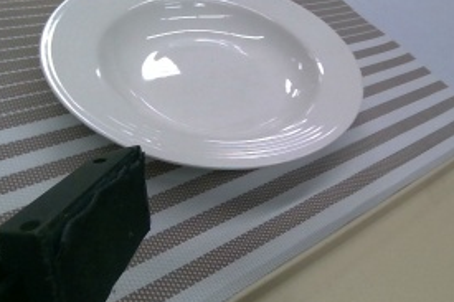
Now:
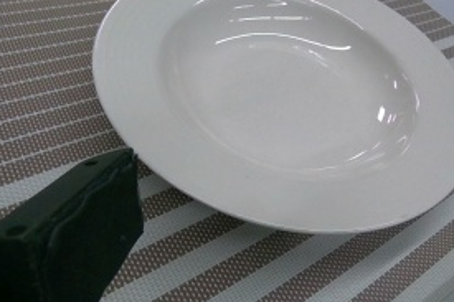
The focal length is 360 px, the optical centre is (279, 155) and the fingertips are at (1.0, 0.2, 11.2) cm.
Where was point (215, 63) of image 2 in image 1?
[148, 54]
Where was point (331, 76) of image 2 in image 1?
[249, 62]
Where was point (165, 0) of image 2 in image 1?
[103, 4]
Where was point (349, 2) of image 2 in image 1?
[268, 4]
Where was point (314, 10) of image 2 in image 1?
[234, 10]
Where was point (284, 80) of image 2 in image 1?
[205, 64]
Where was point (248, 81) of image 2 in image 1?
[173, 67]
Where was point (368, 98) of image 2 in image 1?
[280, 77]
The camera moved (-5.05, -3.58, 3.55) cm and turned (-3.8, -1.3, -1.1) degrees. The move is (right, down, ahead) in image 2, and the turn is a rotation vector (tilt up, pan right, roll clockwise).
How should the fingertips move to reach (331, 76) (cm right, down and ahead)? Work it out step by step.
In image 1: (249, 62)
Lens distortion: small
With the camera's turn undone = (249, 62) rotated by (3.8, 1.3, 1.1) degrees = (259, 36)
Parallax in x = 259 - 331 = -72 px
Pixels from centre = 259 - 279 = -20 px
Depth = (focal length * move right - pixels from centre * move ahead) / parallax = (360 * (-5.05) - (-20) * 3.55) / (-72) = (-1818 - (-71)) / (-72) = -1747 / (-72) = 24.3 cm
Right of the camera = (x - centre x) * depth / focal length = (331 - 279) * 24.3 / 360 = 3.5 cm
Down from the camera = (y - centre y) * depth / focal length = (76 - 155) * 24.3 / 360 = -5.3 cm
Offset = (right, down, depth) - fingertips = (3.5, -5.3, 24.3) - (1.0, 0.2, 11.2) = (2.5, -5.5, 13.1) cm
Would the fingertips close on that exact spot? no
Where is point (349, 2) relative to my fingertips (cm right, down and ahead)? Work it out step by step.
In image 1: (268, 4)
Lens distortion: small
With the camera's turn undone = (268, 4) rotated by (3.8, 1.3, 1.1) degrees = (279, -25)
Parallax in x = 279 - 349 = -70 px
Pixels from centre = 279 - 279 = 0 px
Depth = (focal length * move right - pixels from centre * move ahead) / parallax = (360 * (-5.05) - 0 * 3.55) / (-70) = (-1818 - 0) / (-70) = -1818 / (-70) = 26.0 cm
Right of the camera = (x - centre x) * depth / focal length = (349 - 279) * 26.0 / 360 = 5.1 cm
Down from the camera = (y - centre y) * depth / focal length = (2 - 155) * 26.0 / 360 = -11.1 cm
Offset = (right, down, depth) - fingertips = (5.1, -11.1, 26.0) - (1.0, 0.2, 11.2) = (4.1, -11.3, 14.8) cm
Would the fingertips close on that exact spot? no
